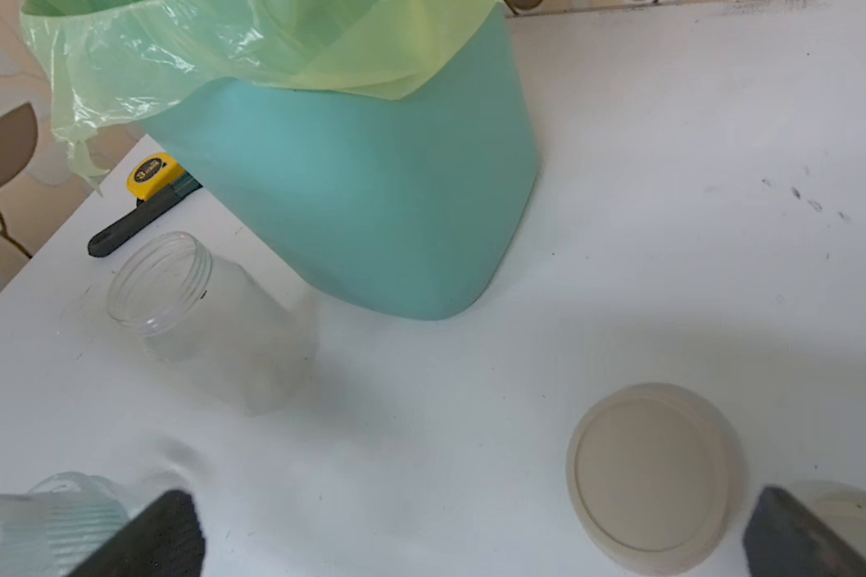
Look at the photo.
lateral move to align with the beige lid near x=646, y=452 ... 94 millimeters to the right
fingers to the beige lid near x=646, y=452 forward along the gripper's axis ... 146 millimeters
finger-to-jar near x=220, y=336 gap ... 298 millimeters
